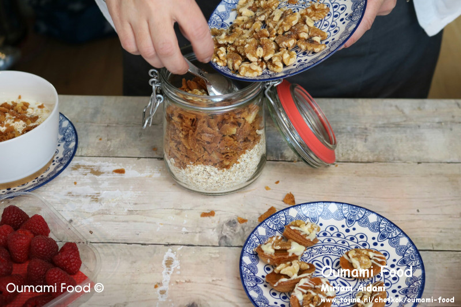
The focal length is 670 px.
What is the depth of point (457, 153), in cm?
77.0
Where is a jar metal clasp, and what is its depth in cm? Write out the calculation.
Pixel: (152, 99)
Opposite edges: (144, 128), (157, 70)
Size in the image = √((157 - 144)² + (128 - 70)²) = 59 px
Actual size ≈ 6.2 cm
Depth = focal length × actual size / size in the image = 670 × 6.2 / 59 = 70.4 cm
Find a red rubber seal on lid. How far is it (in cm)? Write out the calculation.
Pixel: (302, 123)
Opposite edges: (280, 83), (331, 163)
Size in the image = √((331 - 280)² + (163 - 83)²) = 95 px
Actual size ≈ 9.9 cm
Depth = focal length × actual size / size in the image = 670 × 9.9 / 95 = 69.8 cm
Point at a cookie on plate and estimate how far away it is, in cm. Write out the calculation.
Pixel: (279, 250)
Opposite edges: (255, 251), (305, 250)
Size in the image = √((305 - 255)² + (251 - 250)²) = 50 px
Actual size ≈ 4.7 cm
Depth = focal length × actual size / size in the image = 670 × 4.7 / 50 = 63.0 cm
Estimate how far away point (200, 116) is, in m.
0.666
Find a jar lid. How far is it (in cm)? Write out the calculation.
Pixel: (302, 124)
Opposite edges: (277, 86), (328, 164)
Size in the image = √((328 - 277)² + (164 - 86)²) = 93 px
Actual size ≈ 9.8 cm
Depth = focal length × actual size / size in the image = 670 × 9.8 / 93 = 70.6 cm
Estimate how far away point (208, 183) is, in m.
0.702
